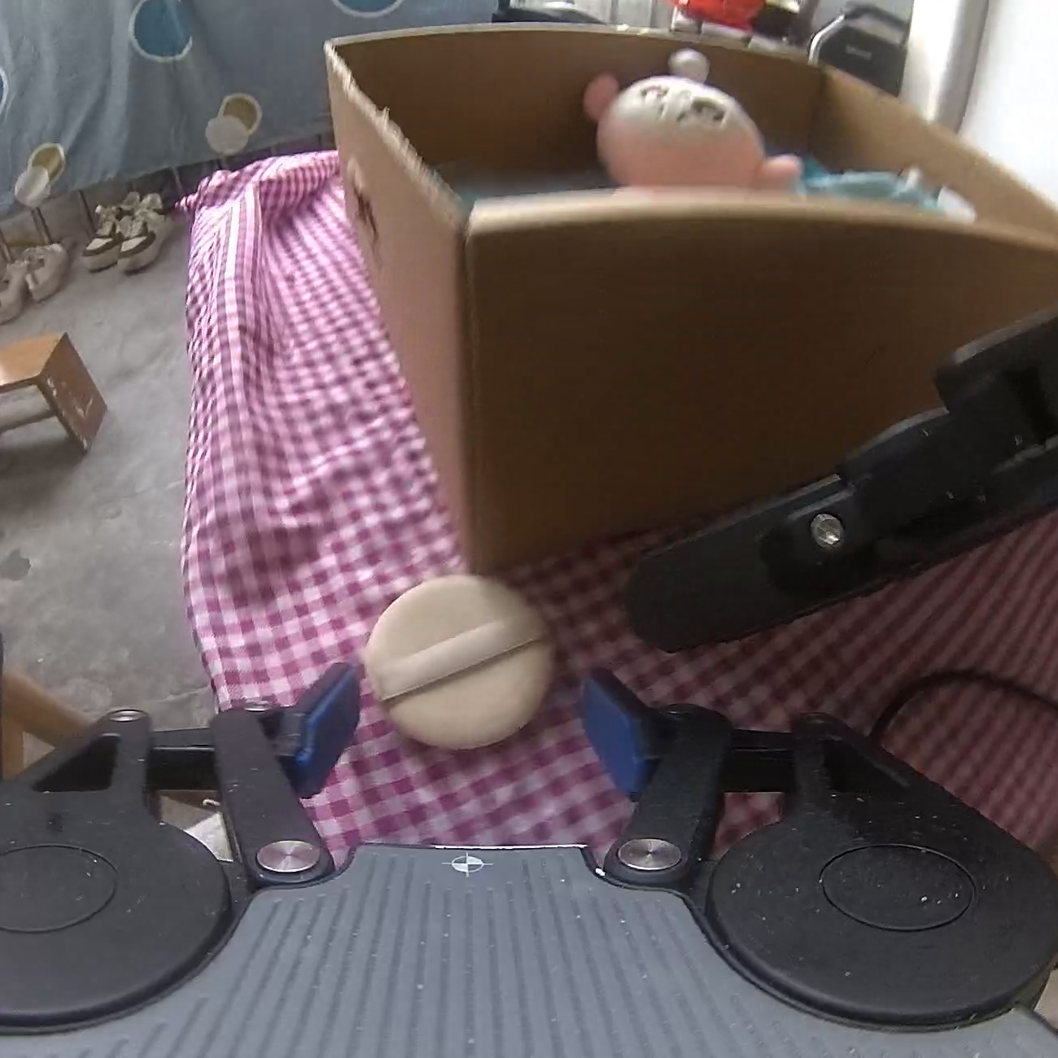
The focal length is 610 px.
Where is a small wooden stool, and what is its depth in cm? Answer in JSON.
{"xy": [50, 365], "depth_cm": 73.8}
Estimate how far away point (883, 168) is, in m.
0.287
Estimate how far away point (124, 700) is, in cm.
62.4
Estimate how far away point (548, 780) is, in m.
0.145
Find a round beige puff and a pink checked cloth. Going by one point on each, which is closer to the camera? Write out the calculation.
Round beige puff: at (456, 655), depth ≈ 14.1 cm
Pink checked cloth: at (316, 516), depth ≈ 19.0 cm
Comparison: 14.1 < 19.0
Answer: round beige puff
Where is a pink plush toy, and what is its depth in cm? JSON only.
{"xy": [673, 130], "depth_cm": 24.5}
